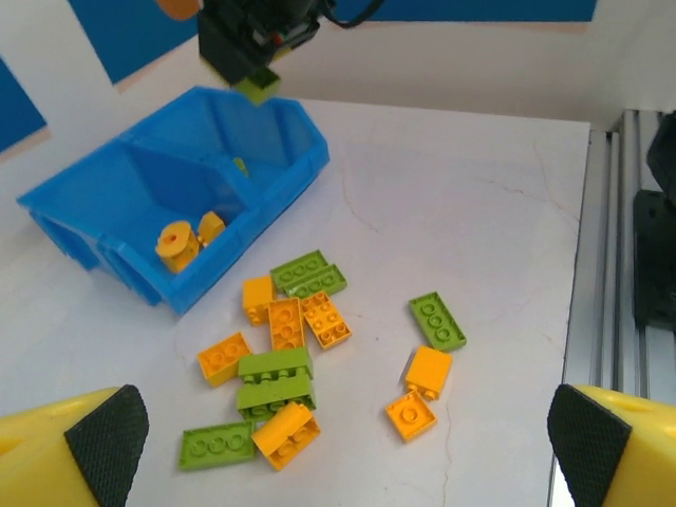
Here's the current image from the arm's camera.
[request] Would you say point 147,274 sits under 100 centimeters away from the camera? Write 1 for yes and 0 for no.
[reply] 1
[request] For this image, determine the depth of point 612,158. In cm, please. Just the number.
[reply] 57.3
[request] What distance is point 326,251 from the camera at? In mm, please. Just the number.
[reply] 508
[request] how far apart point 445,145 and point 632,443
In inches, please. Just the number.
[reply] 24.0
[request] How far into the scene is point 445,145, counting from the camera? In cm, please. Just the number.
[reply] 63.5
